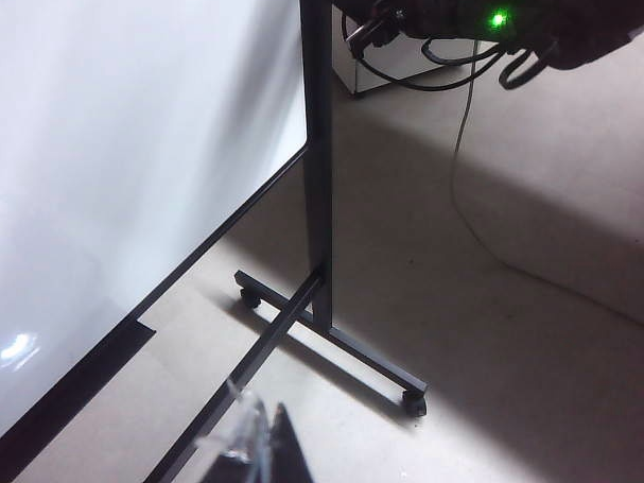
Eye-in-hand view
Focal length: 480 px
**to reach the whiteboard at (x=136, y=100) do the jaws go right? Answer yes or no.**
no

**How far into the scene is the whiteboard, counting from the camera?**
around 378 mm

